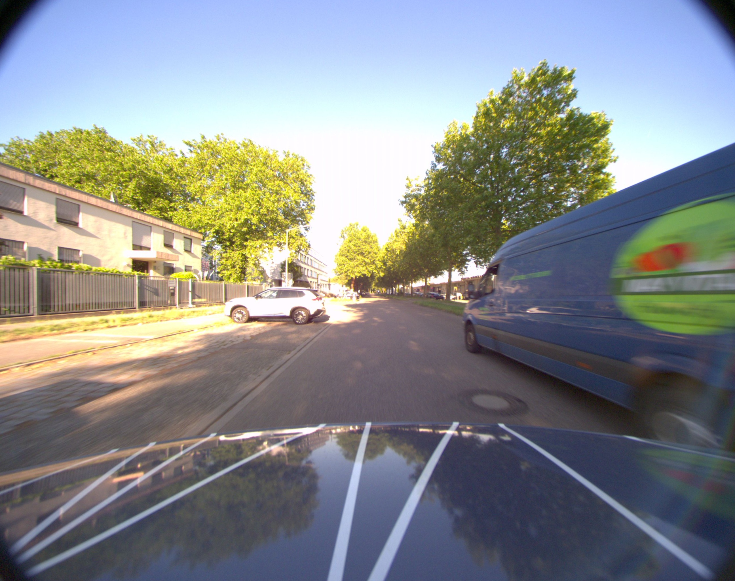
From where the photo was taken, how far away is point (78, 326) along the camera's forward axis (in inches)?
364

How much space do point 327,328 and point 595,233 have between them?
9919 millimetres

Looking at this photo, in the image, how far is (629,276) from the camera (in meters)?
2.47

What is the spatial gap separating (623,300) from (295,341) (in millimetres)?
7902

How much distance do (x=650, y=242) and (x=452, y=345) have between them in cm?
701

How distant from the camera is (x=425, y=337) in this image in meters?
10.3

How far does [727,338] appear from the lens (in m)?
1.75

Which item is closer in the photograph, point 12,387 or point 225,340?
point 12,387

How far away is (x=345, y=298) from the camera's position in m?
43.9

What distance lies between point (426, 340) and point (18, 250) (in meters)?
20.5

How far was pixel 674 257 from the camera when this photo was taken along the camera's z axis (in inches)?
83.6

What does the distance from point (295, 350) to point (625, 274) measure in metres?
6.91

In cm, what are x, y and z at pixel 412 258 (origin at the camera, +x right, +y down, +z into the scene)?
(677, -538, 3986)

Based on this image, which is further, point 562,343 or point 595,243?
point 562,343

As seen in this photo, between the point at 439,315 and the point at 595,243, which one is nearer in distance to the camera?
the point at 595,243

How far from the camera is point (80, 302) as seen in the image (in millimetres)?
11377

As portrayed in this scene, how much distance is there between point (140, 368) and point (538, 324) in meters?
7.54

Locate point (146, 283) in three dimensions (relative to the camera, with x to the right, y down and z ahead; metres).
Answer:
(-12.68, -0.54, 14.68)

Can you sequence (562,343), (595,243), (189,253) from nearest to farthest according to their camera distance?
(595,243) → (562,343) → (189,253)

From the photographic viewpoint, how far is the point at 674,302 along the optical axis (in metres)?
2.07

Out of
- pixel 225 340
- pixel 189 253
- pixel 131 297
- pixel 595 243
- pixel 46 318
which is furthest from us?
pixel 189 253

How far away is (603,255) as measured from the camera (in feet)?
9.17

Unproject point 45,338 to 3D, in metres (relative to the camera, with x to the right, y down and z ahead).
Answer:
(-9.10, 1.28, 7.26)
